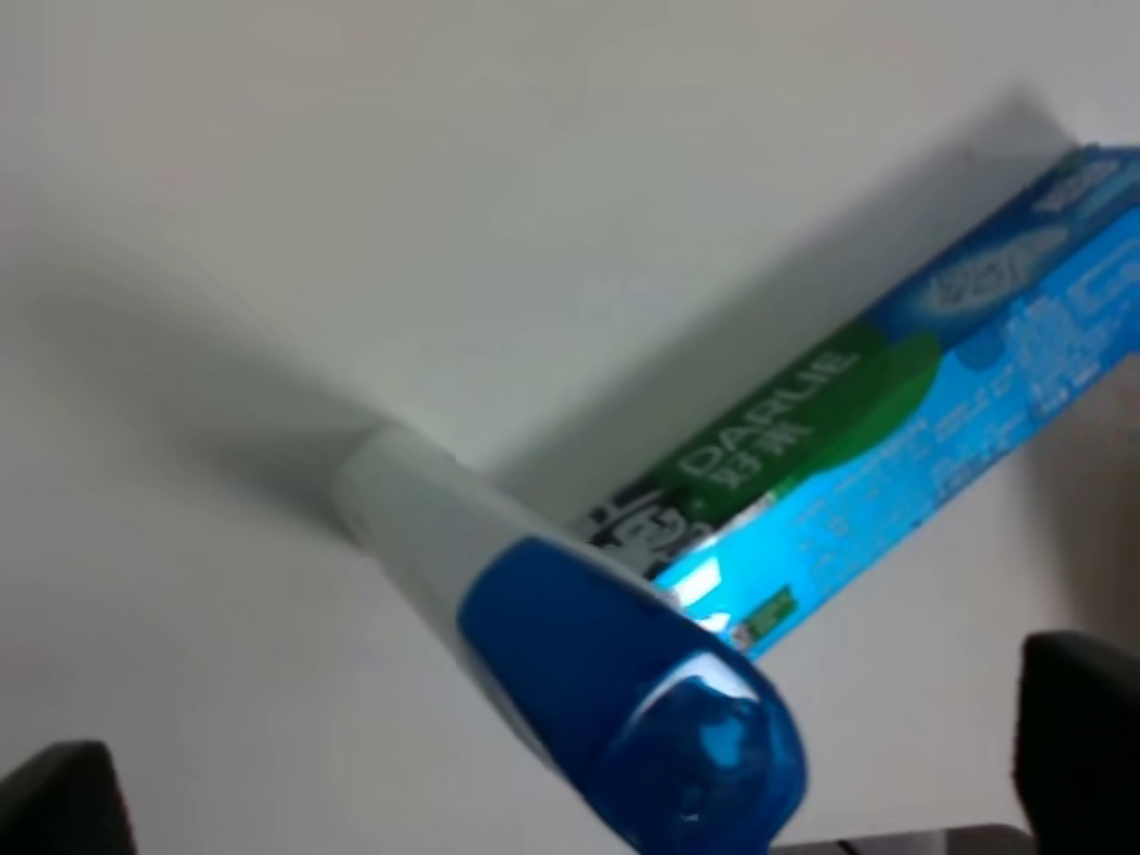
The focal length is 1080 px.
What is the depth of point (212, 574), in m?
0.29
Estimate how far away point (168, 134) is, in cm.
26.7
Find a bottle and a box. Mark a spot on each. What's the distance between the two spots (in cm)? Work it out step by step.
Bottle: at (553, 622), depth ≈ 17.9 cm
Box: at (857, 428), depth ≈ 30.6 cm
Difference across the image ≈ 9.0 cm
Depth difference = 30.6 - 17.9 = 12.7 cm
Straight-line distance = sqrt(difference across the image^2 + depth difference^2) = sqrt(9.0^2 + 12.7^2) = 15.6 cm
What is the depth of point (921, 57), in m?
0.35
